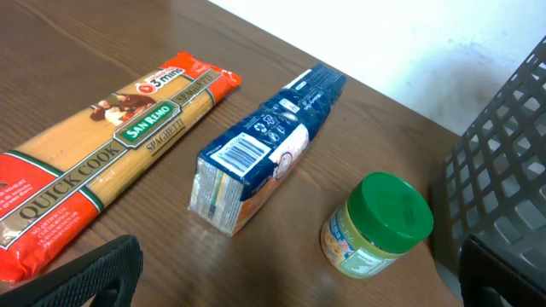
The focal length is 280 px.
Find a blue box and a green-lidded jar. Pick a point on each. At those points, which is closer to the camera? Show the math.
Blue box: at (265, 146), depth ≈ 23.9 cm
Green-lidded jar: at (380, 226), depth ≈ 21.1 cm
Depths: 21.1 < 23.9
Closer to the camera: green-lidded jar
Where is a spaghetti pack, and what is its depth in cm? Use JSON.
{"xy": [112, 146], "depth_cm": 24.0}
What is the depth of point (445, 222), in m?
0.316
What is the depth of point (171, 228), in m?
0.238
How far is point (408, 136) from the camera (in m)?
0.492
